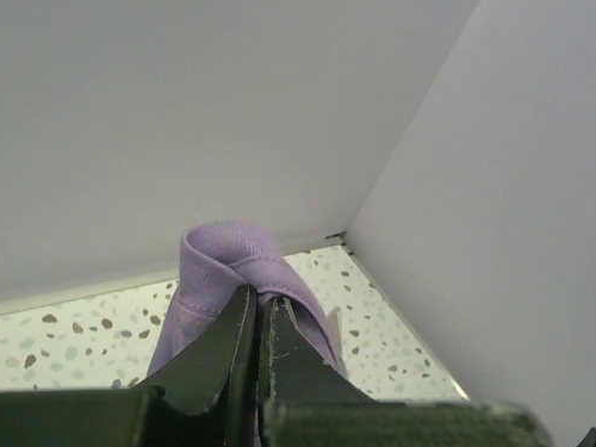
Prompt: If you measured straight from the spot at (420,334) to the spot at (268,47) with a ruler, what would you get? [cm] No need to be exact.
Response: 62 centimeters

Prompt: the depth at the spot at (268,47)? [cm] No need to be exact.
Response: 61 centimeters

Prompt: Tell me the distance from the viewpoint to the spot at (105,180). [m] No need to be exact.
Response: 0.61 meters

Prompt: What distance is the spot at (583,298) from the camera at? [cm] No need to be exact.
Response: 71 centimeters

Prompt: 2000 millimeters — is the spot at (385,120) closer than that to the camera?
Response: yes

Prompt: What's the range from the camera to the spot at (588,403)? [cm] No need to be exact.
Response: 72 centimeters

